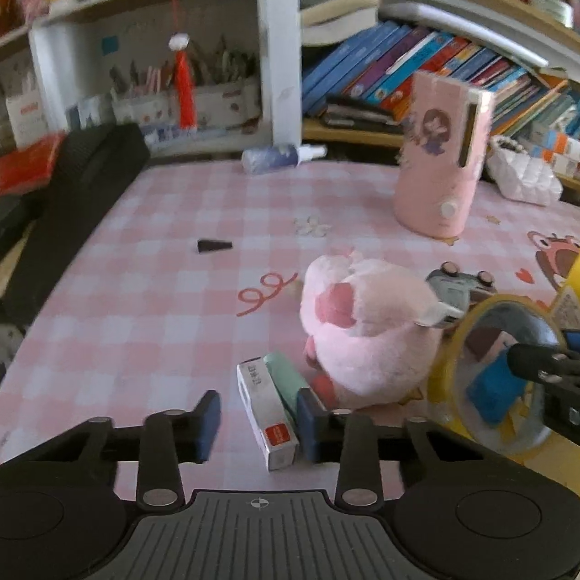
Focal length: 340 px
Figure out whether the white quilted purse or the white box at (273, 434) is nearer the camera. white box
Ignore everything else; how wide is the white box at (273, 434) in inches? 0.7
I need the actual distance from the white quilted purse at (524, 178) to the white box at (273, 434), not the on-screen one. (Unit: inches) 19.7
